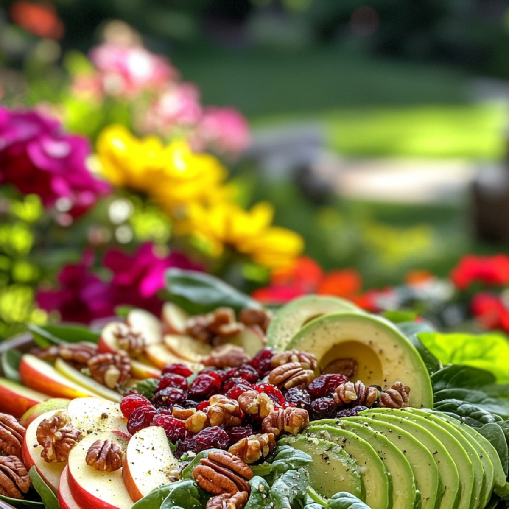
Between the spinach leaf @ <203, 292> and the dried cranberry @ <325, 384>, the nearer to the camera turns out to be the dried cranberry.
The real-world width of the walnut piece @ <223, 473> is close to 2.1 centimeters.
The breadth of the dried cranberry @ <325, 384> is about 1.2 centimeters.
